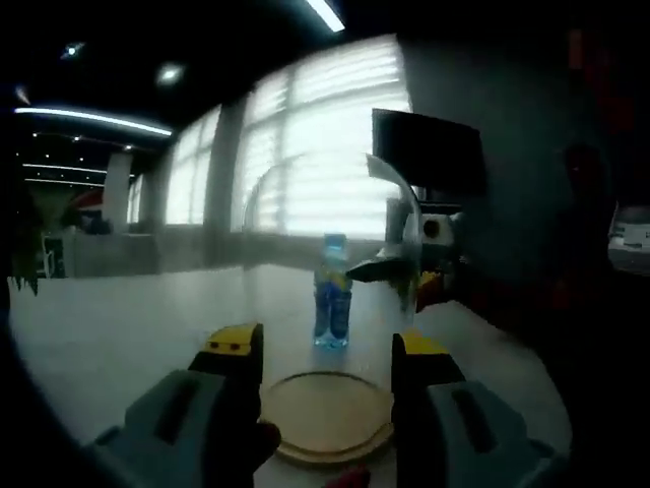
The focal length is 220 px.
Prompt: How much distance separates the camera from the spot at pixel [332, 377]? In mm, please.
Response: around 254 mm

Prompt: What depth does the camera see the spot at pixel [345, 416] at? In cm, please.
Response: around 17.6 cm

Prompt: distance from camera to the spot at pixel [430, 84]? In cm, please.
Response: around 111.9 cm

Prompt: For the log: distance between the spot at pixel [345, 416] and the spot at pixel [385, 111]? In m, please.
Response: around 1.100 m

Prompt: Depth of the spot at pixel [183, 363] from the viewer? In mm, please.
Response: around 247 mm

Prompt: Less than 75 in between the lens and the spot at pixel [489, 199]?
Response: yep

